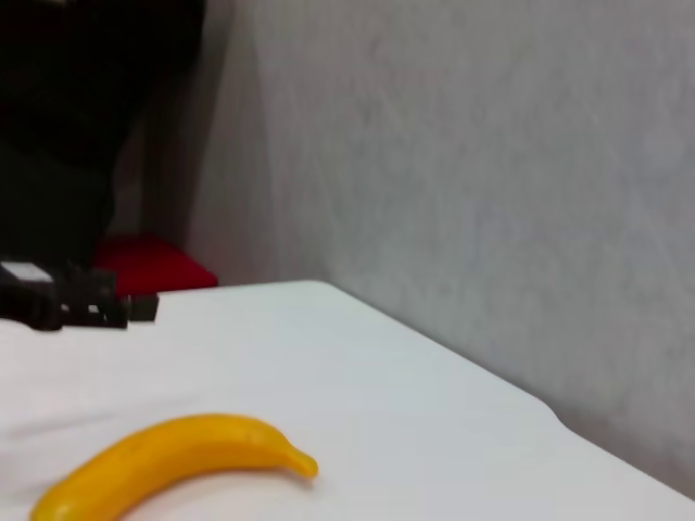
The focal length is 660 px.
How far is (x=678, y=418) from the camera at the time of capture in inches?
21.68

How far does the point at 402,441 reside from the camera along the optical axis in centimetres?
55.6

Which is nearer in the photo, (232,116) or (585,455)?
(585,455)

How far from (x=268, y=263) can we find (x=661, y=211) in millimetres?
667

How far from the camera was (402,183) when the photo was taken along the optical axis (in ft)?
2.65

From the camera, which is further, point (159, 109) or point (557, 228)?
point (159, 109)

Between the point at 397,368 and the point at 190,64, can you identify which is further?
the point at 190,64

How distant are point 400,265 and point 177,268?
1.935 feet

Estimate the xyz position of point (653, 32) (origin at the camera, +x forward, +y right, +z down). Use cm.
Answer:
(54.6, 24.5, -18.9)

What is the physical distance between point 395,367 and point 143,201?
3.283 ft

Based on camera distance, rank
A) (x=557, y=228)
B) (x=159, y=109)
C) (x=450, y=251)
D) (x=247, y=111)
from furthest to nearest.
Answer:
1. (x=159, y=109)
2. (x=247, y=111)
3. (x=450, y=251)
4. (x=557, y=228)

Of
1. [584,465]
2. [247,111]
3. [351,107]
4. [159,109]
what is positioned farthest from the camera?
[159,109]

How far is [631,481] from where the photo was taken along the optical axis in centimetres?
53.0

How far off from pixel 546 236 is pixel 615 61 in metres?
0.17

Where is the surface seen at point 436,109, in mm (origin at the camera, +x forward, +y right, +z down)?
(752, 93, -175)

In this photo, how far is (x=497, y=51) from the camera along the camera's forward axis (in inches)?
26.59

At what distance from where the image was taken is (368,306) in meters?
0.87

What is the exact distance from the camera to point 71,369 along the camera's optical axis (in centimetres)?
61.6

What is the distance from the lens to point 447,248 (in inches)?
29.55

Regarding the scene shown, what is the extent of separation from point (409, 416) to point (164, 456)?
0.24m

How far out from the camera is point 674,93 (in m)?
0.54

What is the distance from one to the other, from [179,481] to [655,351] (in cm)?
39.7

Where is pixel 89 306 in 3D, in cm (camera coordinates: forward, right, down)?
(41.8, -16.7, 2.8)
